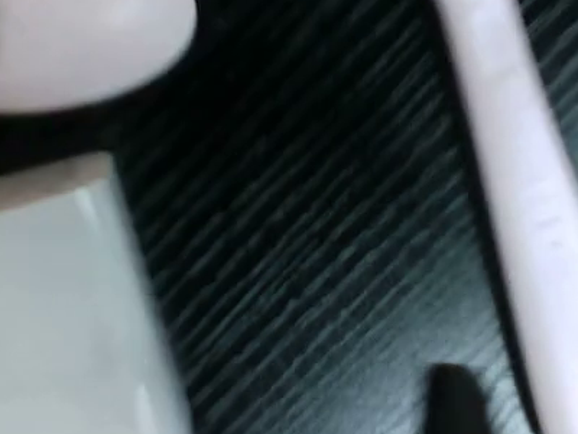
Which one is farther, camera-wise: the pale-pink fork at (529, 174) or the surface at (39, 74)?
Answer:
The pale-pink fork at (529, 174).
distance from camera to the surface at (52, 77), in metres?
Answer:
~0.140 m.
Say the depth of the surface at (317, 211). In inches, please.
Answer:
~6.3 in.
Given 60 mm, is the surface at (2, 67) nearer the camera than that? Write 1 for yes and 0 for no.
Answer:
0
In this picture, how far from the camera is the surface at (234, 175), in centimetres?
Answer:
~15.6 cm.
